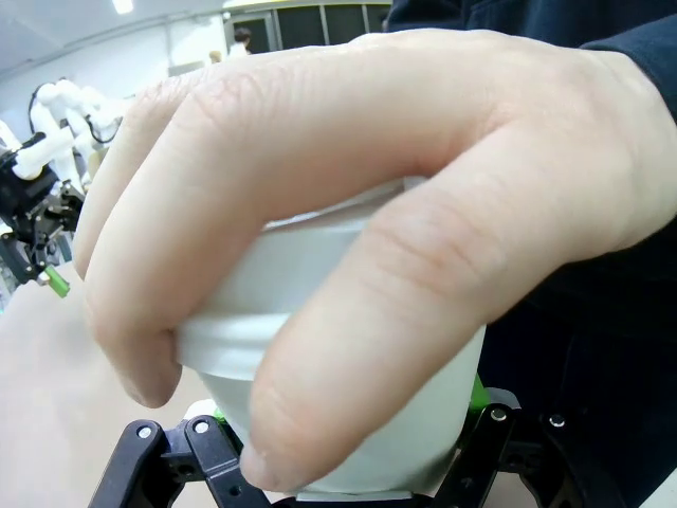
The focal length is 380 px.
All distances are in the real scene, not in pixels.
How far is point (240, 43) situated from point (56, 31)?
101.83 inches

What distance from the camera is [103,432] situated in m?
0.30

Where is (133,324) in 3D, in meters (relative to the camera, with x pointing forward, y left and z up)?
(0.064, 0.038, -0.011)

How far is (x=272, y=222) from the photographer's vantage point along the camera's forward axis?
6.6 centimetres

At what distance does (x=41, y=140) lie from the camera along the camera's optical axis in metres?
0.30

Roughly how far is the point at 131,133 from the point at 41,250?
39.8 centimetres

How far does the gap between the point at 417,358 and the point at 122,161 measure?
73 millimetres

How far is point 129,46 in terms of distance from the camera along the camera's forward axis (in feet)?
15.25

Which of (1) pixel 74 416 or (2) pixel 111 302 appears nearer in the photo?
(2) pixel 111 302

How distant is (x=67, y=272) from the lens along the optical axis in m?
0.66

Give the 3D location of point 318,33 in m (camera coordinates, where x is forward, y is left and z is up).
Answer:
(5.590, 0.325, 3.797)

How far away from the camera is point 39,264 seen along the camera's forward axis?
342 mm

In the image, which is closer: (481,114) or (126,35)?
(481,114)

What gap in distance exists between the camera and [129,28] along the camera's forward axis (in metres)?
4.51

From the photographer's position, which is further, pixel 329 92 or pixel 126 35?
pixel 126 35

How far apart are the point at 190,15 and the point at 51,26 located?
2.42m

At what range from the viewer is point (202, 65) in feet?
17.35
